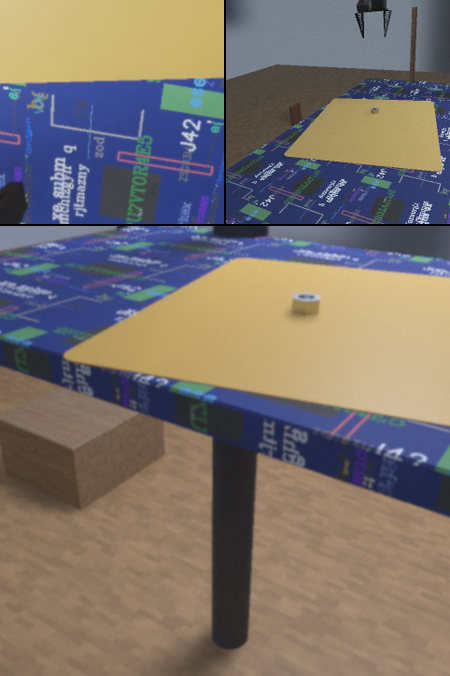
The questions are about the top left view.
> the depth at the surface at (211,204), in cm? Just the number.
43.3
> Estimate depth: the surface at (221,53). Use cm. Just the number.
35.6
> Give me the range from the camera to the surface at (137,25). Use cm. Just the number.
36.1
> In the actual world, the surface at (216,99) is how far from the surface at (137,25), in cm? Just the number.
9.2
